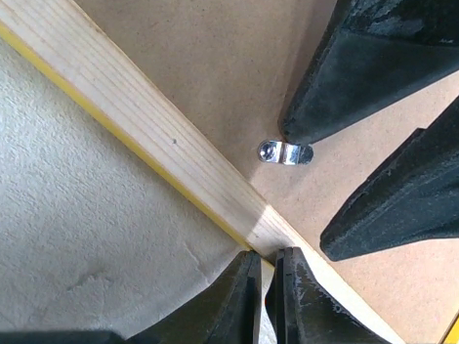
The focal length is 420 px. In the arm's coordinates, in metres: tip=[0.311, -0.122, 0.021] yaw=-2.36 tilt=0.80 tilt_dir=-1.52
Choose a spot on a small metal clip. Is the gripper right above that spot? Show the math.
Small metal clip: at (278, 152)
Going straight down, the gripper lands at: (249, 244)
Error right in the image ≈ 0.006 m
Error up in the image ≈ 0.036 m
Image right, in the arm's axes = (cos(yaw), sin(yaw)) = (cos(-2.36), sin(-2.36)) = (-0.710, -0.704)
Image up, in the arm's axes = (-sin(yaw), cos(yaw)) = (0.704, -0.710)
Move = error right × image right + error up × image up = 0.006 × (-0.710, -0.704) + 0.036 × (0.704, -0.710) = (0.021, -0.030) m
Goal = tip + move = (0.311, -0.122) + (0.021, -0.030) = (0.332, -0.152) m
Distance to move = √(0.021² + (-0.030)²) = 0.037 m
Lined up (within 0.02 m)? 0.037 ≥ 0.02, so no
